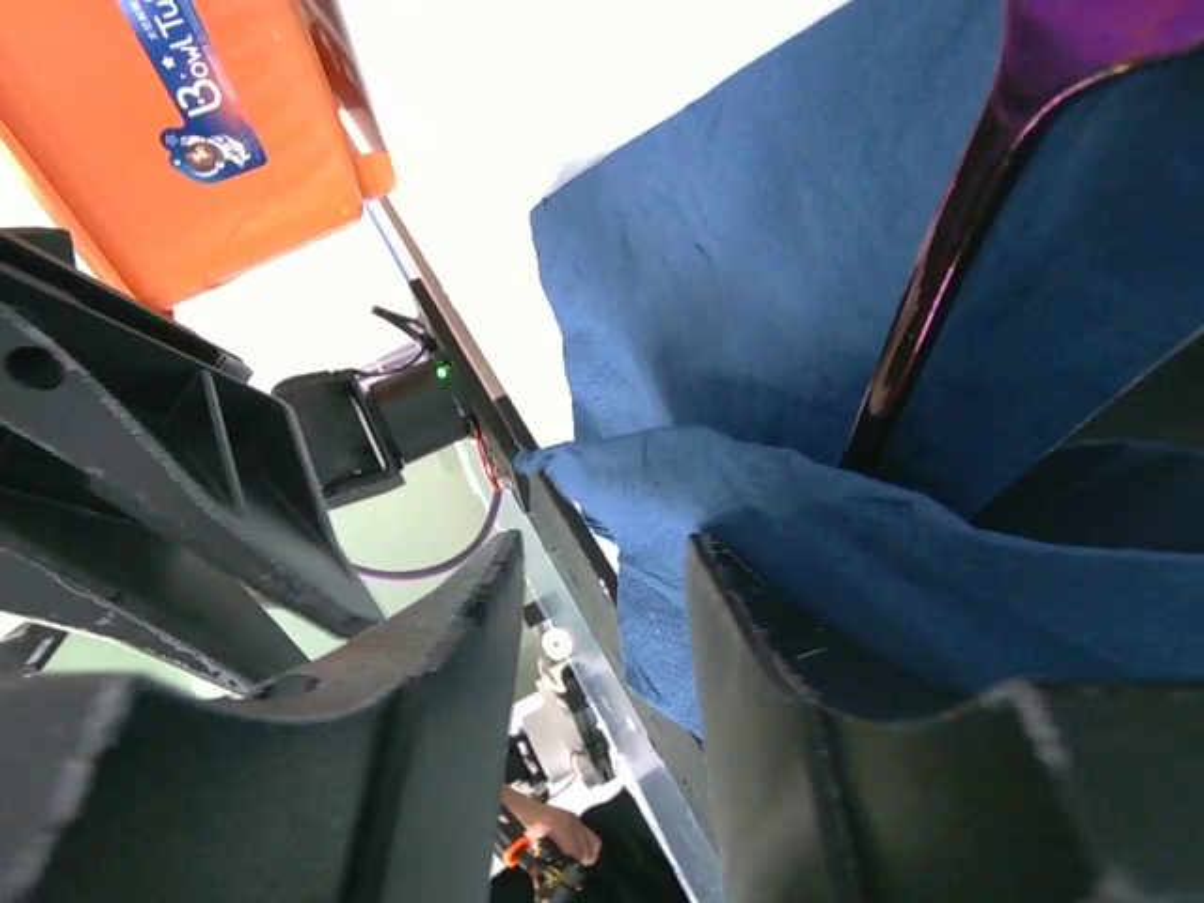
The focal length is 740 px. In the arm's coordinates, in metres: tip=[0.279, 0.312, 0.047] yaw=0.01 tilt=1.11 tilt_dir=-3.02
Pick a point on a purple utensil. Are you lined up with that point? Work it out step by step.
Purple utensil: pixel (1063, 46)
Spot straight below the gripper: (642, 521)
Offset right in the image ≈ 0.026 m
Offset up in the image ≈ 0.105 m
Image right, in the arm's axes = (cos(yaw), sin(yaw)) = (cos(0.01), sin(0.01)) = (1.000, 0.010)
Image up, in the arm's axes = (-sin(yaw), cos(yaw)) = (-0.010, 1.000)
Move = offset right × image right + offset up × image up = 0.026 × (1.000, 0.010) + 0.105 × (-0.010, 1.000) = (0.025, 0.105) m
New position = tip + move = (0.279, 0.312) + (0.025, 0.105) = (0.304, 0.417) m
Distance to move = √(0.025² + 0.105²) = 0.108 m
Lined up (within 0.02 m)? 0.108 ≥ 0.02, so no
